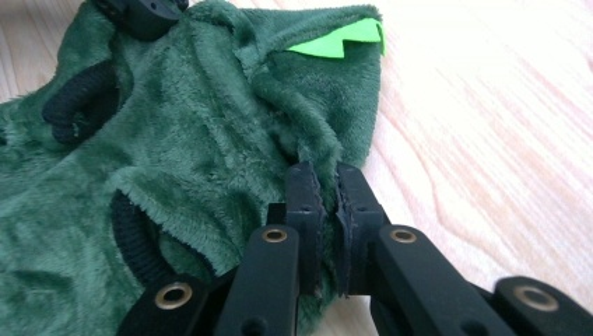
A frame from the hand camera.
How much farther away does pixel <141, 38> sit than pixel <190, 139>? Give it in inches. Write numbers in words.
one inch
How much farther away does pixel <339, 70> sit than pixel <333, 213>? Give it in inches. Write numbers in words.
one inch
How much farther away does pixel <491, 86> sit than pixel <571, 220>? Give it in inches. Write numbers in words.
one inch
